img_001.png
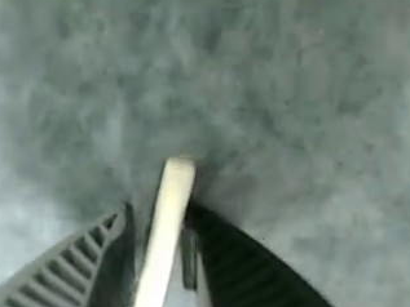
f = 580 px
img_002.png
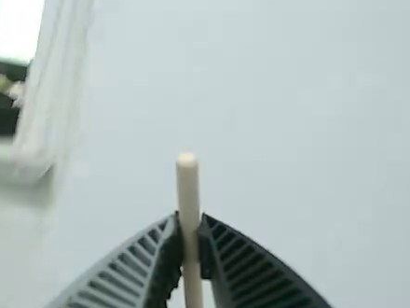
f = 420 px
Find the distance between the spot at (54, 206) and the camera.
~59cm.
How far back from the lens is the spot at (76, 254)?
~59cm.
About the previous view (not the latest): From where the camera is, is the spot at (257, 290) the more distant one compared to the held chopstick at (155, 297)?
No.
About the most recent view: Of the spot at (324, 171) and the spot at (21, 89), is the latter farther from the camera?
Yes.
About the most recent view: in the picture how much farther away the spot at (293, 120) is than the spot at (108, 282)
~41cm.
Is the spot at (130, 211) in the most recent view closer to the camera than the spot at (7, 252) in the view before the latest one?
No.
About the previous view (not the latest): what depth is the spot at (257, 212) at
~12cm.
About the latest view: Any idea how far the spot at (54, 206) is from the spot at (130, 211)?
~11cm.
